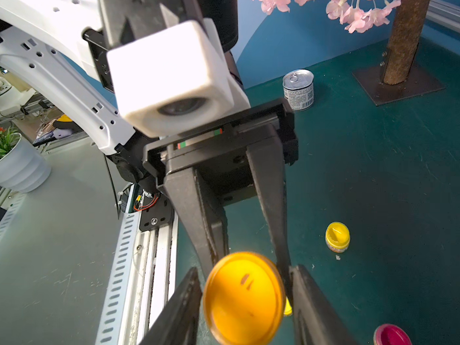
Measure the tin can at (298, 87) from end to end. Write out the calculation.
True span: about 9.9 cm
Edges: (298, 69), (298, 110)
Apparent span = 110 - 69 = 41 px
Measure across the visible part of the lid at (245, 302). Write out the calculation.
True span: about 3.2 cm
Edges: (203, 298), (283, 306)
Apparent span = sqrt((283 - 203)^2 + (306 - 298)^2) = 80 px
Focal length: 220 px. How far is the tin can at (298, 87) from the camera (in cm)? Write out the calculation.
Depth = focal length * true span / apparent span = 220 * 9.9 / 41 = 53.1 cm
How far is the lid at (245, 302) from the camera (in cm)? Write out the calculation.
Depth = focal length * true span / apparent span = 220 * 3.2 / 80 = 8.8 cm
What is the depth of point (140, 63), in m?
0.062
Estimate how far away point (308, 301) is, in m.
0.074
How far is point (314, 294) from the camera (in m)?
0.077
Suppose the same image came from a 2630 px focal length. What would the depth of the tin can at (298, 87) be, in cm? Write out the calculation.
Depth = focal length * true span / apparent span = 2630 * 9.9 / 41 = 635.0 cm
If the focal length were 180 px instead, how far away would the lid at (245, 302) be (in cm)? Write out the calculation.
Depth = focal length * true span / apparent span = 180 * 3.2 / 80 = 7.2 cm
